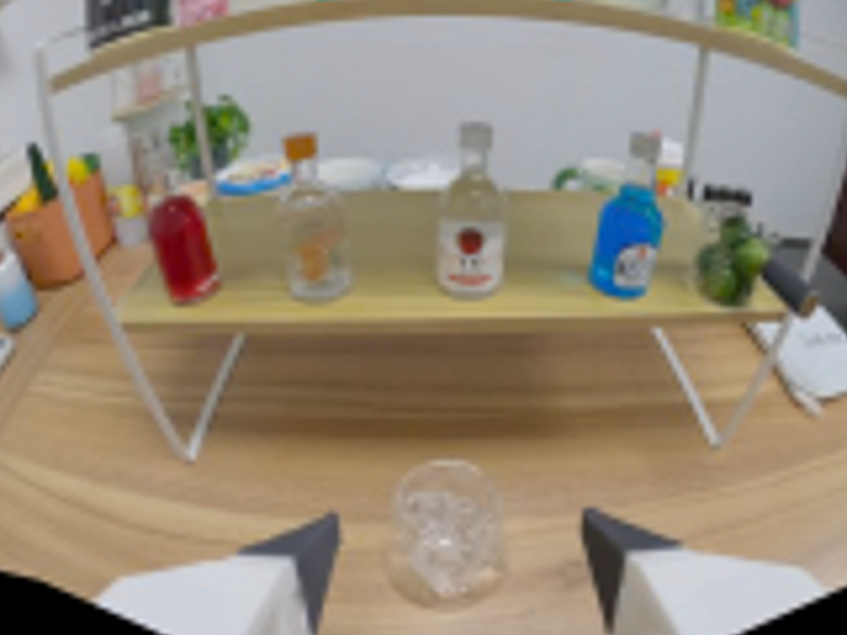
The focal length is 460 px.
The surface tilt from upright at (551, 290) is 89 deg.
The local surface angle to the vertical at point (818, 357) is 88 deg.
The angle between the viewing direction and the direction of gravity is 53 deg.
